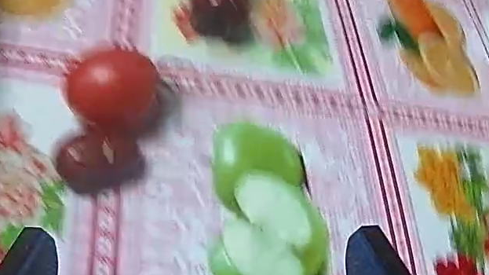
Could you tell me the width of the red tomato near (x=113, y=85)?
Around 34 mm.

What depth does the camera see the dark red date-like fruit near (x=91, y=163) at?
Around 162 mm.

